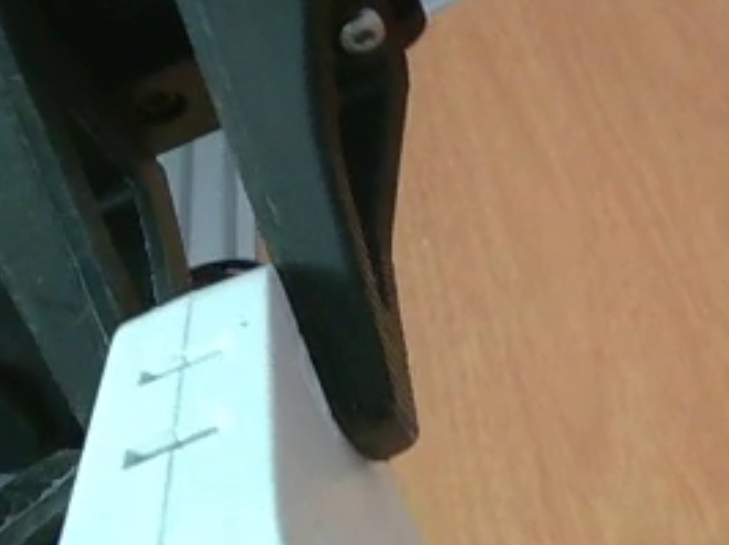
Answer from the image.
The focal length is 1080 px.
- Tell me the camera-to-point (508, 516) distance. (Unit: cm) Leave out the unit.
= 39.9
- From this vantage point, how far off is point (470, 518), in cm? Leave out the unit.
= 40.8
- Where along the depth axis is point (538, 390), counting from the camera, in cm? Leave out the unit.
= 42.4
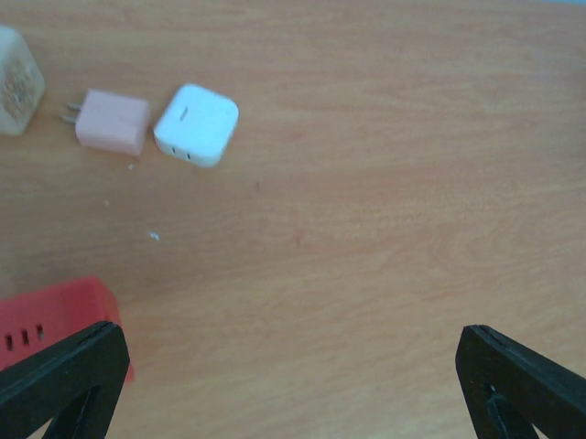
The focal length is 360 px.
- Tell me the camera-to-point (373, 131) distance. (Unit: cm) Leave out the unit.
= 35.8
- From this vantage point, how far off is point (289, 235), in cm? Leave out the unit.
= 29.1
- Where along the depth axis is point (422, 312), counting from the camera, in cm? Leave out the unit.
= 29.4
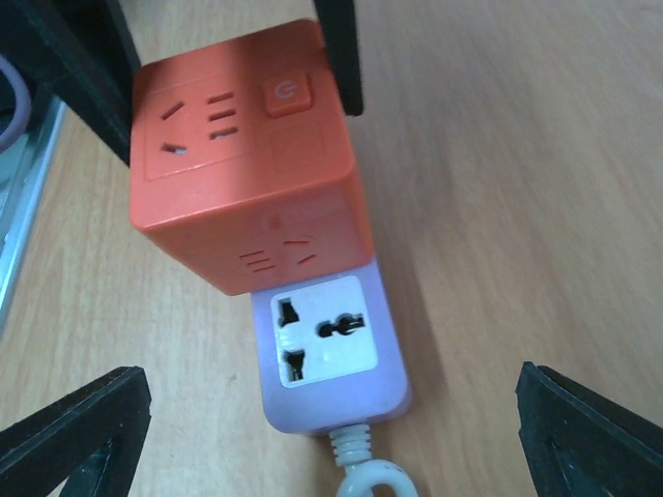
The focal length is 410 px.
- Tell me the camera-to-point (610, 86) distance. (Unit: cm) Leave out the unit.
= 22.2
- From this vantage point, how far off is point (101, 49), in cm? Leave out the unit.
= 12.6
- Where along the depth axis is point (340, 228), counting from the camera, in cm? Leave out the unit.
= 11.6
